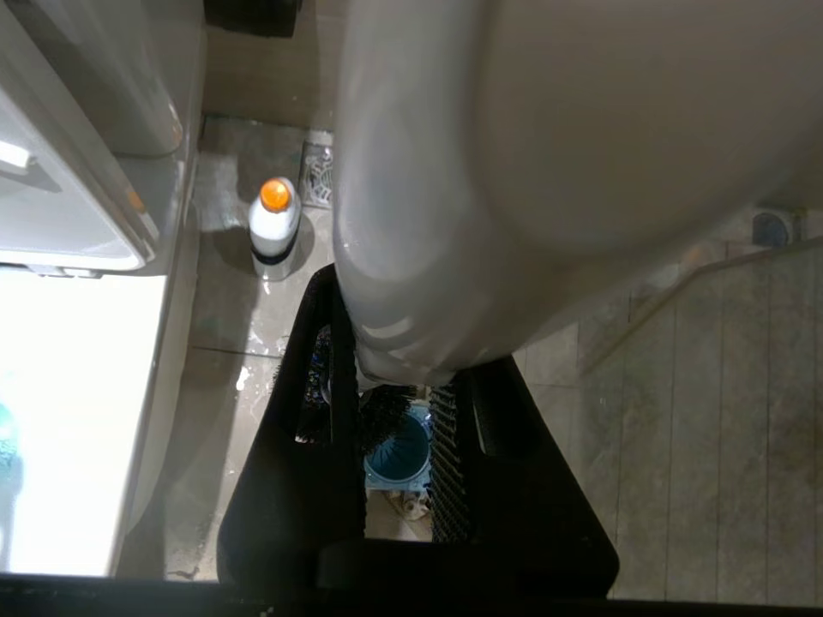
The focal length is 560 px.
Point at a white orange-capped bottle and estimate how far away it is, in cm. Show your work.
Pixel: (273, 211)
Opposite edges: (249, 228), (298, 228)
Size in pixels = 298 - 249 = 49 px
Actual size ≈ 5.6 cm
Distance from the camera = focal length * actual size / size in pixels = 560 * 5.6 / 49 = 64.0 cm
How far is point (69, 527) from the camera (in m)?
0.40
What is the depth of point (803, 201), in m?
0.94
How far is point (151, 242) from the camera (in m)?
0.38
